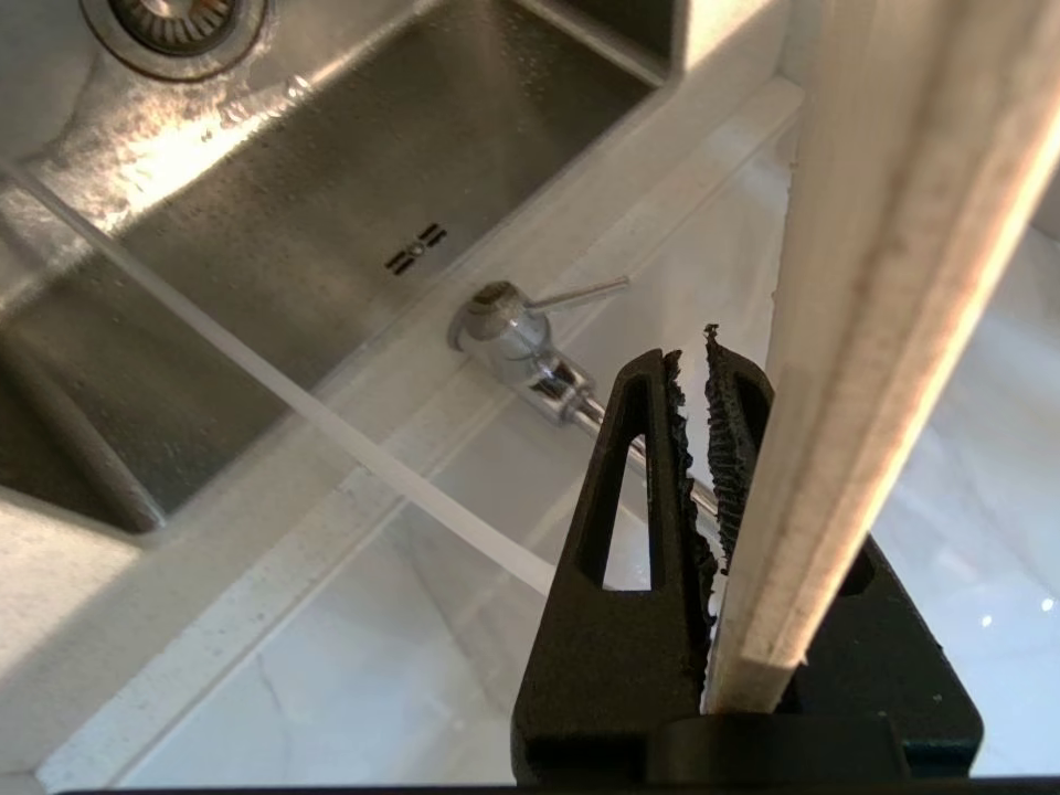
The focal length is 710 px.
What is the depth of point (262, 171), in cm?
54.8
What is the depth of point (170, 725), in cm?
49.3
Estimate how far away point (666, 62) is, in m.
0.611
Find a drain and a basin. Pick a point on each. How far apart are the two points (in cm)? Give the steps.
Drain: pixel (179, 40), depth ≈ 47.6 cm
Basin: pixel (301, 178), depth ≈ 54.8 cm
Gap in the image plane ≈ 8.8 cm
Depth gap = 54.8 - 47.6 = 7.2 cm
Distance = sqrt(gap in the image plane^2 + depth gap^2) = sqrt(8.8^2 + 7.2^2) = 11.4 cm
